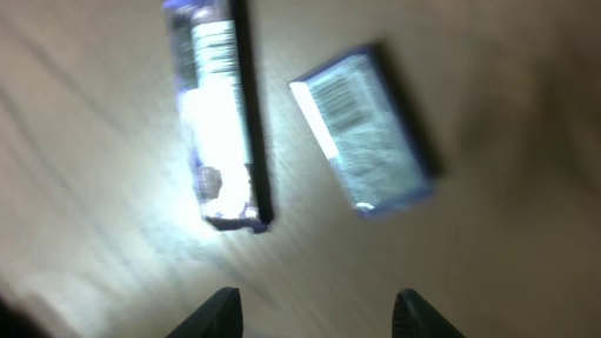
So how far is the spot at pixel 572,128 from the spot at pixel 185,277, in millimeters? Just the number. 242
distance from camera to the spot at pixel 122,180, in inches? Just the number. 9.9
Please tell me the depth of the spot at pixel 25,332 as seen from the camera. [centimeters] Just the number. 32.0
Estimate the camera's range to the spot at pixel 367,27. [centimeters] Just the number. 18.7
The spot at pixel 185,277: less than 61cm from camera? yes
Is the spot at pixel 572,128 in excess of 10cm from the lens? yes
